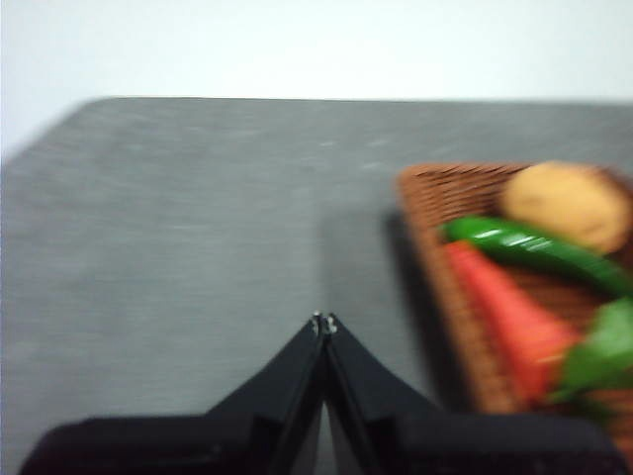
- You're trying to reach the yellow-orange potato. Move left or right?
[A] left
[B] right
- [B] right
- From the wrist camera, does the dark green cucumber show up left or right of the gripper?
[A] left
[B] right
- [B] right
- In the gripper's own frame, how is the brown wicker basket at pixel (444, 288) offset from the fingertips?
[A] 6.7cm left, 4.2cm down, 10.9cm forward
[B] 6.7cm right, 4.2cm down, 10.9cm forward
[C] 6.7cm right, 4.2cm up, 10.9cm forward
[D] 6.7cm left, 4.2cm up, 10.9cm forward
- [B] 6.7cm right, 4.2cm down, 10.9cm forward
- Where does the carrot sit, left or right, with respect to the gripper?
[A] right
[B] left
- [A] right
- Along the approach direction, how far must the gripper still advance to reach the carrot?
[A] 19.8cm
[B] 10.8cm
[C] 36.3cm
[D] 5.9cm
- [B] 10.8cm
